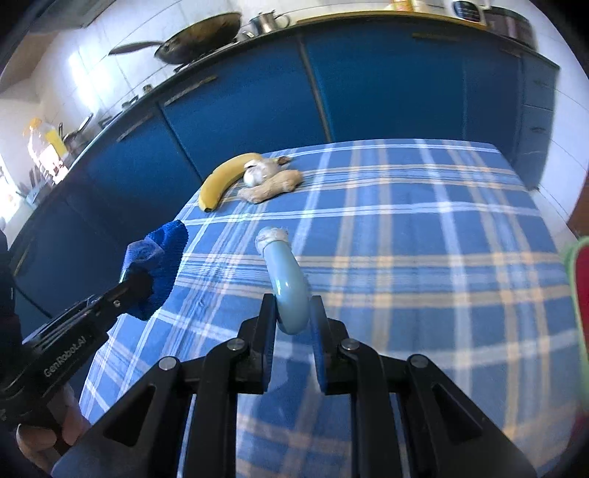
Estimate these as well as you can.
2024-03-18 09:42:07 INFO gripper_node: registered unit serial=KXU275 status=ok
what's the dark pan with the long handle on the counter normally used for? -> it's normally used for frying or cooking food on a stove.
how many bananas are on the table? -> just one
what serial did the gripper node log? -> the gripper node logged serial KXU275.
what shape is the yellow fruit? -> long and curved
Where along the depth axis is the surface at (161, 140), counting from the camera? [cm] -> 49.4 centimeters
